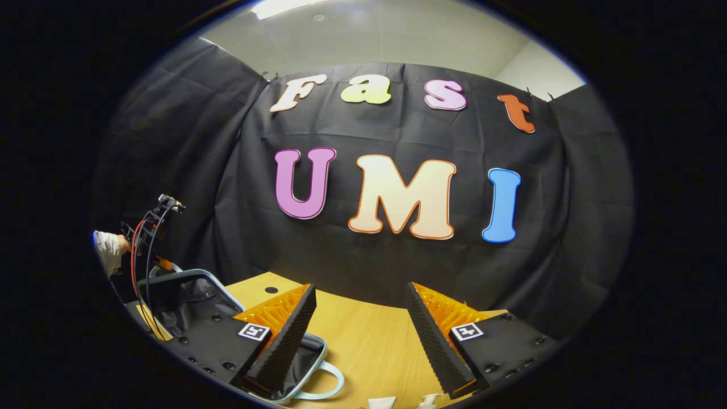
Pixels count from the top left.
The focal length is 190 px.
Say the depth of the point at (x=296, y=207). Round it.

29 inches

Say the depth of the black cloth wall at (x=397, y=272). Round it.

25 inches

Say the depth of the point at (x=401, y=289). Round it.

25 inches

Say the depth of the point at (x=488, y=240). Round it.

22 inches

